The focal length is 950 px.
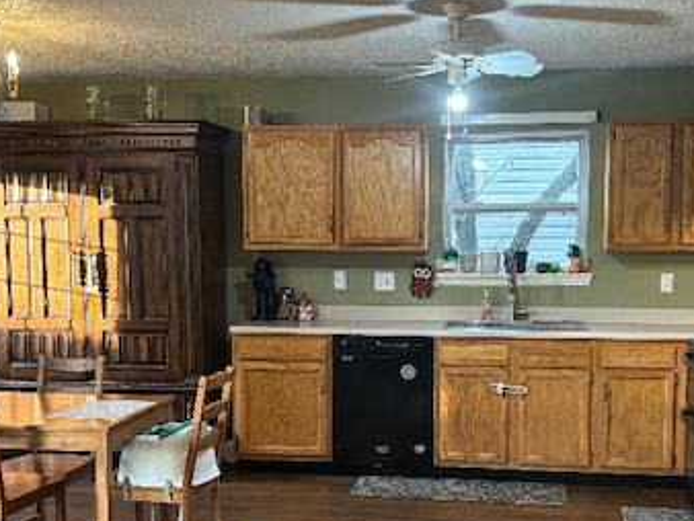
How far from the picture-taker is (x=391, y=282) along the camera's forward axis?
20.1ft

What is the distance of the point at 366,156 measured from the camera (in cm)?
580

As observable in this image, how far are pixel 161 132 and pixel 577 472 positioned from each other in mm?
3149

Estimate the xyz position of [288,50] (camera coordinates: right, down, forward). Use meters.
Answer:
(-0.32, -1.13, 5.19)

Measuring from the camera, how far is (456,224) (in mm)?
6154

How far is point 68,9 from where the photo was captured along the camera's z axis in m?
4.23

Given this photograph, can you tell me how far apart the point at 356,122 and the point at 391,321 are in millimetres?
1292

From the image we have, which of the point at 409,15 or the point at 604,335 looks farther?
the point at 604,335

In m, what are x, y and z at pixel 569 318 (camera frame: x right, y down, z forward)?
(1.40, 0.37, 5.95)

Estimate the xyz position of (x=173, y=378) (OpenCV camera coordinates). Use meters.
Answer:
(-1.04, 0.71, 5.66)

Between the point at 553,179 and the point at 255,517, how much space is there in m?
2.85

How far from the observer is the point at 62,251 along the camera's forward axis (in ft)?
19.0

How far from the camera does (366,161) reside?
229 inches

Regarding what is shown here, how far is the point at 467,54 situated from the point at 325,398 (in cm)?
238

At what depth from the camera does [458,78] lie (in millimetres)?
4325

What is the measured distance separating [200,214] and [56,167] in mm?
939

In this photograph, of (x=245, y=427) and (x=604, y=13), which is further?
(x=245, y=427)

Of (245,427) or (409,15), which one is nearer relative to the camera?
(409,15)

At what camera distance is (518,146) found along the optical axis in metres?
6.07

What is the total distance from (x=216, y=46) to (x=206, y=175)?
0.96m

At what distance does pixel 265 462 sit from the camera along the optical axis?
5.74m
